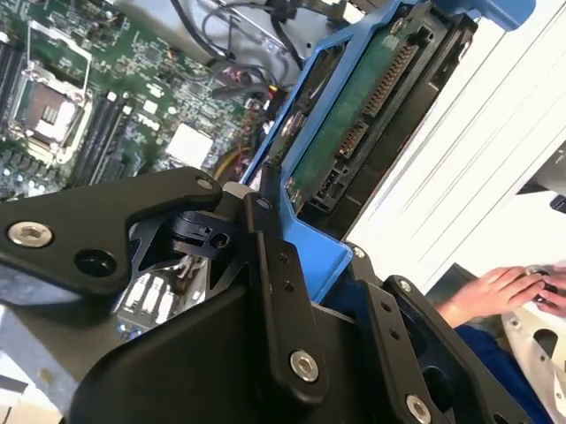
<question>Give an estimate of the distance between the point at (x=358, y=116) and point (x=298, y=342).</question>
<answer>9 centimeters.</answer>
<question>Is point (x=251, y=228) set back farther from the camera than the point at (x=358, y=116)? (Y/N)</question>
<answer>N.</answer>
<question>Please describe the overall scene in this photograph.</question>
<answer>A black gripper with metal screws reaches toward a blue plastic frame that holds a dark component with a green circuit board. A circuit board with an empty-looking socket area, slots and cables lies at the upper left. At the right, a person's hands are visible near a white surface.</answer>
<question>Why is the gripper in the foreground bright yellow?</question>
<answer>The gripper is black, not yellow.</answer>
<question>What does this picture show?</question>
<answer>The picture shows a black robotic gripper at a blue frame holding an electronic component, with a computer circuit board and cables nearby and a person's hands at the right.</answer>
